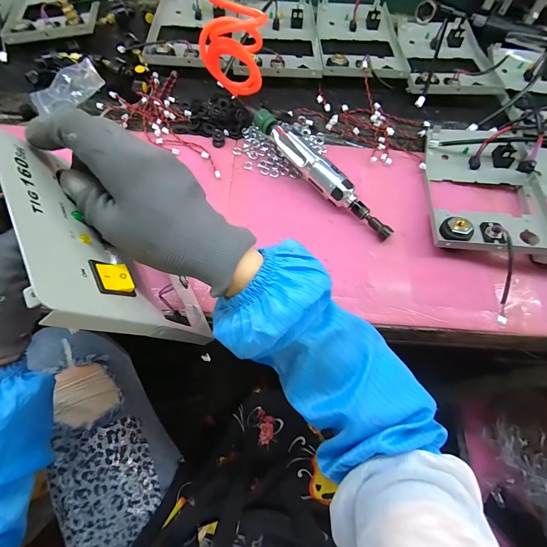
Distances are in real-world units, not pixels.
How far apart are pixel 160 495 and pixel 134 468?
52 millimetres

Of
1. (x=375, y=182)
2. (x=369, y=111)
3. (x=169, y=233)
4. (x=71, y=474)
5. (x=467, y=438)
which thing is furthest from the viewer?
(x=467, y=438)

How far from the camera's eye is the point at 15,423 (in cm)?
24.9

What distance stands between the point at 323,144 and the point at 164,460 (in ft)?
1.673

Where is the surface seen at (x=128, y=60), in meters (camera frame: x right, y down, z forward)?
(-0.246, -0.361, 0.543)

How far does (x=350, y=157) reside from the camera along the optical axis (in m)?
0.489

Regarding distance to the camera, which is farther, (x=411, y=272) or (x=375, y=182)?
(x=375, y=182)

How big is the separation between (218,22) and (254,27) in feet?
0.143

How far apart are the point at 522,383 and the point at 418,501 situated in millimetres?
491

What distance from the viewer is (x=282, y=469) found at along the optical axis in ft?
1.414

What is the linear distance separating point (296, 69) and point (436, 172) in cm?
28.4

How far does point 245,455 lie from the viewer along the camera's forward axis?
0.485 m

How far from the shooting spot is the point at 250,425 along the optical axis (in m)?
0.531

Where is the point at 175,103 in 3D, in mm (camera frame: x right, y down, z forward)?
(-161, -280, 527)

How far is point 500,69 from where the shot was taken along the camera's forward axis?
0.580m

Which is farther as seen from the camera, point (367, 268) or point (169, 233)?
point (367, 268)

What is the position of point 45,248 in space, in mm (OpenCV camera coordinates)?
(-127, -14, 178)

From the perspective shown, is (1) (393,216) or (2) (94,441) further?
(1) (393,216)

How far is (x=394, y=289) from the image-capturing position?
40.8cm

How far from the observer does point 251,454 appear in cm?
48.5

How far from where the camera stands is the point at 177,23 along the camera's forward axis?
616 millimetres

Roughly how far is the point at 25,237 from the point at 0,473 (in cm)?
21.0

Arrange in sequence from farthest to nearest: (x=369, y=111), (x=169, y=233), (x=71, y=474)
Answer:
(x=369, y=111) > (x=71, y=474) > (x=169, y=233)
